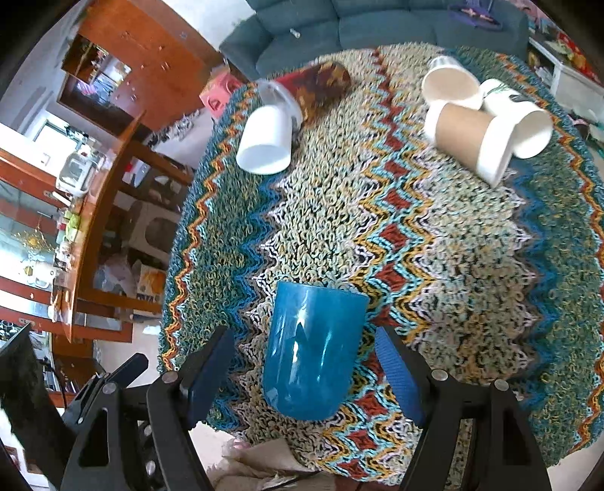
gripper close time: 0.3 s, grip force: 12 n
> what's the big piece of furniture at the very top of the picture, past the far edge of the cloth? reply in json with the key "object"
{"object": "sofa"}
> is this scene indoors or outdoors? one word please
indoors
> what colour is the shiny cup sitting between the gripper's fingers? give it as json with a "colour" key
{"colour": "blue"}
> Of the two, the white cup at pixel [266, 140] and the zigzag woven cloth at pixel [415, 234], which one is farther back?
white cup
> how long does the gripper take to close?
the gripper takes 0.3 s to close.
